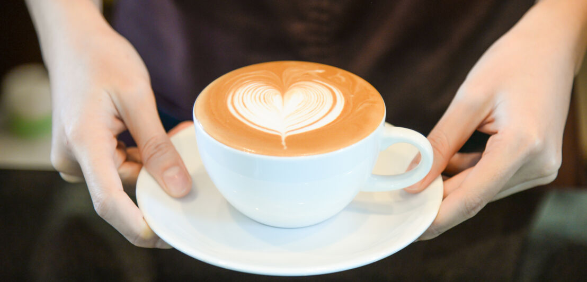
The actual length of the white saucer at (284, 245) is close to fifteen centimetres.
A grasp on the coffee cup at (298, 140) requires a jaw opening of about nine centimetres.
The camera is separated from the white saucer at (284, 245) by thirty centimetres.
The white ceramic cup at (306, 176) sits twenty-seven centimetres from the camera.
Along its longest axis, the coffee cup at (298, 140) measures twelve centimetres.
